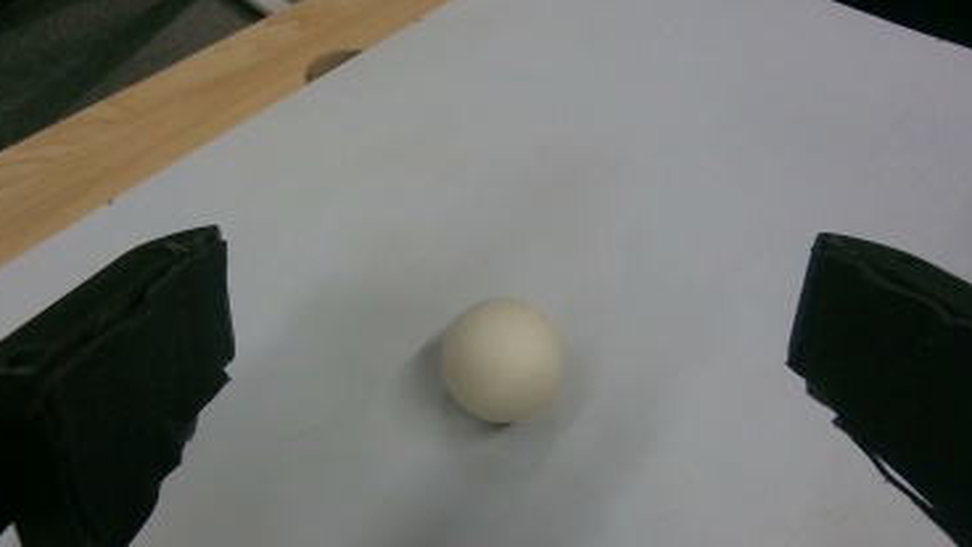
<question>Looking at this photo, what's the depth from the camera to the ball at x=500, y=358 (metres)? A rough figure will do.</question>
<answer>around 0.17 metres</answer>
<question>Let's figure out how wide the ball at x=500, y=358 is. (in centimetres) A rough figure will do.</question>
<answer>around 4 centimetres</answer>
